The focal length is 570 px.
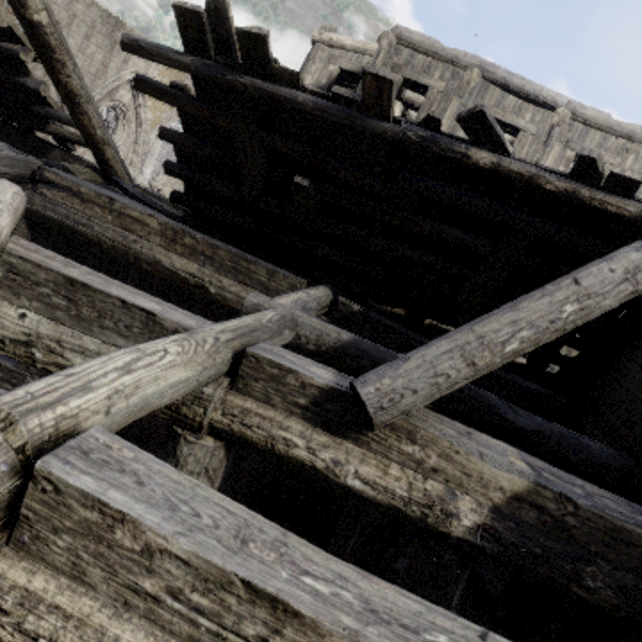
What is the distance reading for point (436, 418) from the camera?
15.9ft

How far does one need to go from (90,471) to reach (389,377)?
8.01 ft

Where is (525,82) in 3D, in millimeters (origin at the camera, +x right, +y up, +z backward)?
(4781, 5538, -12678)

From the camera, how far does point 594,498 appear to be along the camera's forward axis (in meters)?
4.46

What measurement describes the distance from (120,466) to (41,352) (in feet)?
9.41

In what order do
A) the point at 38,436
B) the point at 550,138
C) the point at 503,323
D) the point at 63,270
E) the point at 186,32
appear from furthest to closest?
1. the point at 550,138
2. the point at 186,32
3. the point at 63,270
4. the point at 503,323
5. the point at 38,436

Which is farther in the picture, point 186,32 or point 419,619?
point 186,32

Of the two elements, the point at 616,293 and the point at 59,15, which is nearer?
the point at 616,293

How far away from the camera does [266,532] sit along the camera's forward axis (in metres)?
2.58

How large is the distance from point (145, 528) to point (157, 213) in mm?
7656

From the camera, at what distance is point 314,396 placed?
475 centimetres

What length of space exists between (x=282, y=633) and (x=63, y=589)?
2.97ft

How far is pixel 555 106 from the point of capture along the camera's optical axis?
12523 millimetres

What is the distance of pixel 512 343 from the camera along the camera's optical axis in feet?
15.0

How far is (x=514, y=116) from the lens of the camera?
41.7 feet

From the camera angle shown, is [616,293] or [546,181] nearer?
[616,293]

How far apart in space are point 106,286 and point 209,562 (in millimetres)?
3331

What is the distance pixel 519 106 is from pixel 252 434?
11.2 m

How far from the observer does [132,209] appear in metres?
9.22

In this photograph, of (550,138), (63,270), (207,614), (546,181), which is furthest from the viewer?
(550,138)

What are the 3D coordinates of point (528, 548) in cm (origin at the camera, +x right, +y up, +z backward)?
(169, -183, -437)

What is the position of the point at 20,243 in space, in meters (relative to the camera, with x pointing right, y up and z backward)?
(-2.49, 0.66, -5.38)

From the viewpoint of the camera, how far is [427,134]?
21.9ft
